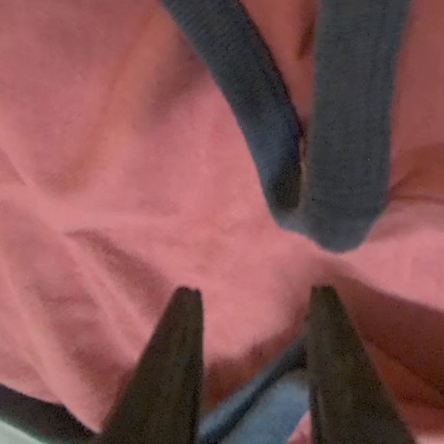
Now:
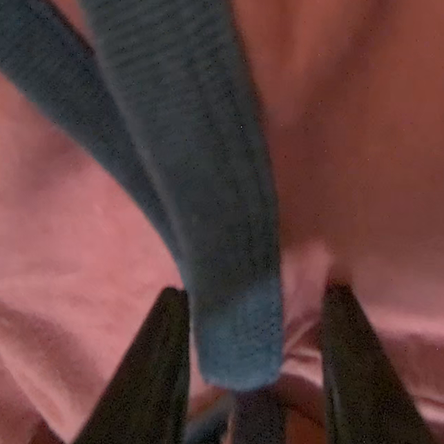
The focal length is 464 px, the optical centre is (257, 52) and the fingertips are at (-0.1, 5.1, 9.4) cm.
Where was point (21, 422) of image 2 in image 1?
[110, 373]
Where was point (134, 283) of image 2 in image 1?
[227, 221]
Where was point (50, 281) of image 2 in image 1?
[153, 223]
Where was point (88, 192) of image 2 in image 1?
[196, 134]
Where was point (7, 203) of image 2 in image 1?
[141, 132]
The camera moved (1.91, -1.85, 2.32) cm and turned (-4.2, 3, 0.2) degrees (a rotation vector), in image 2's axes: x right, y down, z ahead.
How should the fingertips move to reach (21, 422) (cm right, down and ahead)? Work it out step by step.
Same point in image 1: (110, 373)
Lens distortion: small
With the camera's turn undone = (110, 373) rotated by (4.2, -3, -0.2) degrees = (91, 331)
Disparity in y = 331 - 422 = -91 px
Pixels from centre = 331 - 52 = 279 px
Depth = (focal length · move down - pixels from centre · move ahead) / disparity = (464 · (-1.85) - 279 · 2.32) / (-91) = (-858.4 - 647.28) / (-91) = -1505.68 / (-91) = 16.5 cm
Right of the camera ≈ -8.4 cm
Down from the camera ≈ 12.3 cm
From the fingertips = (right, down, depth) - fingertips = (-8.4, 12.3, 16.5) - (-0.1, 5.1, 9.4) = (-8.3, 7.2, 7.1) cm
Between the fingers? no
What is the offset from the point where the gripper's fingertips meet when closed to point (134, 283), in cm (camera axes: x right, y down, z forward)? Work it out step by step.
Same point in image 1: (227, 221)
Lens distortion: small
With the camera's turn undone = (227, 221) rotated by (4.2, -3, -0.2) degrees = (204, 184)
Disparity in y = 184 - 283 = -99 px
Pixels from centre = 184 - 52 = 132 px
Depth = (focal length · move down - pixels from centre · move ahead) / disparity = (464 · (-1.85) - 132 · 2.32) / (-99) = (-858.4 - 306.24) / (-99) = -1164.64 / (-99) = 11.8 cm
Right of the camera ≈ -3.1 cm
Down from the camera ≈ 5.5 cm
From the fingertips = (right, down, depth) - fingertips = (-3.1, 5.5, 11.8) - (-0.1, 5.1, 9.4) = (-3.0, 0.4, 2.4) cm
Between the fingers? no
